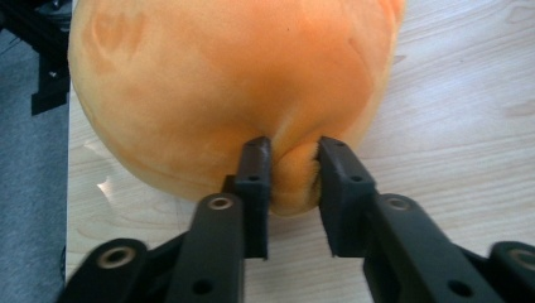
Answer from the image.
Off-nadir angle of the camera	21 deg
